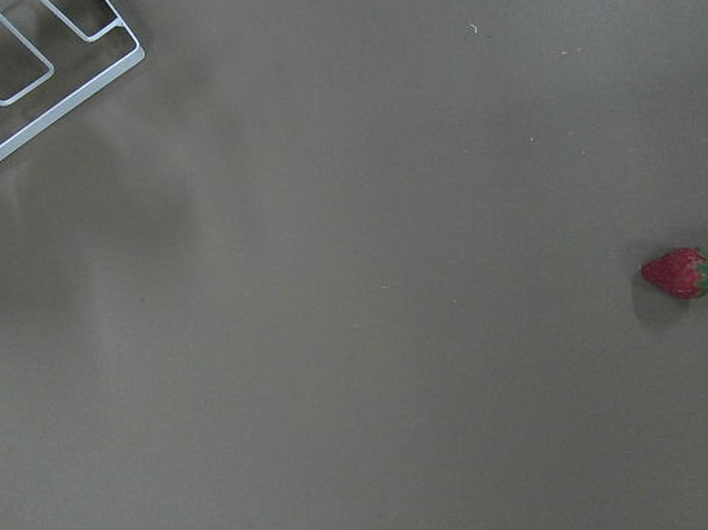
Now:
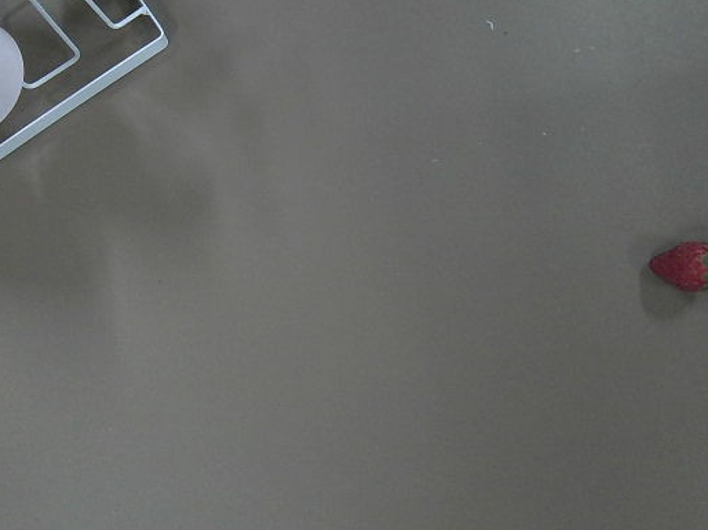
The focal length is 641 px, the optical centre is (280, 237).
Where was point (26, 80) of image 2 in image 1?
[0, 97]
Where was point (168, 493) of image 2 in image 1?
[155, 517]
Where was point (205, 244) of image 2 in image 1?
[187, 260]
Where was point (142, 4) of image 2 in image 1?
[117, 16]
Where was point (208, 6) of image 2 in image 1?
[185, 15]
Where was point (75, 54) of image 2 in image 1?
[48, 69]
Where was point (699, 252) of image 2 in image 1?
[691, 259]
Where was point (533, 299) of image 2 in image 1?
[523, 310]
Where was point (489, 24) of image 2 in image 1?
[473, 27]
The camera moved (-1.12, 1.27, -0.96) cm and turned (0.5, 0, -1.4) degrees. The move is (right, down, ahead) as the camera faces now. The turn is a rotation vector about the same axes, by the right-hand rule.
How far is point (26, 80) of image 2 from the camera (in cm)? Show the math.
Match in image 1: (0, 97)
Lens distortion: small
Corrected for the turn = (0, 97) rotated by (-0.5, 0, 1.4) degrees = (4, 96)
Parallax in x = 4 − 26 = -22 px
Pixels from centre = 4 − 280 = -276 px
Depth = (focal length × move right − pixels from centre × move ahead) ÷ parallax = (641 × (-1.12) − (-276) × (-0.96)) ÷ (-22) = (-717.92 − 264.96) ÷ (-22) = -982.88 ÷ (-22) = 44.7 cm
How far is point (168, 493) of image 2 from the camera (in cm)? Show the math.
Match in image 1: (155, 517)
Lens distortion: small
Corrected for the turn = (155, 517) rotated by (-0.5, 0, 1.4) degrees = (148, 521)
Parallax in y = 521 − 493 = 28 px
Pixels from centre = 521 − 237 = 284 px
Depth = (focal length × move down − pixels from centre × move ahead) ÷ parallax = (641 × 1.27 − 284 × (-0.96)) ÷ 28 = (814.07 − (-272.64)) ÷ 28 = 1086.71 ÷ 28 = 38.8 cm
